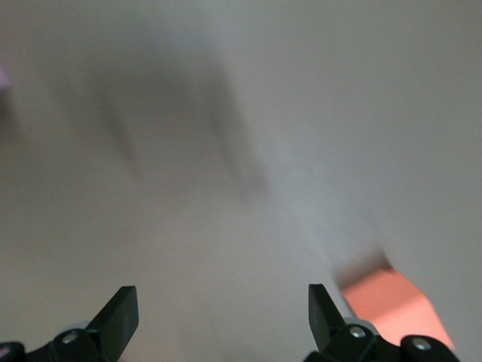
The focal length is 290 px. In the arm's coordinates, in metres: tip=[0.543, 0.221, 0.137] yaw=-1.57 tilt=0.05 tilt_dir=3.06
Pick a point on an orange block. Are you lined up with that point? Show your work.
Orange block: pixel (384, 299)
Where the gripper would land: (231, 216)
Offset right in the image ≈ 0.147 m
Offset up in the image ≈ -0.074 m
Image right, in the arm's axes = (cos(yaw), sin(yaw)) = (cos(-1.57), sin(-1.57)) = (0.001, -1.000)
Image up, in the arm's axes = (-sin(yaw), cos(yaw)) = (1.000, 0.001)
Move = offset right * image right + offset up * image up = 0.147 * (0.001, -1.000) + (-0.074) * (1.000, 0.001) = (-0.074, -0.147) m
Target = tip + move = (0.543, 0.221) + (-0.074, -0.147) = (0.469, 0.074) m
Length of the move = sqrt((-0.074)^2 + (-0.147)^2) = 0.165 m
Lined up (within 0.02 m)? 0.165 >= 0.02, so no
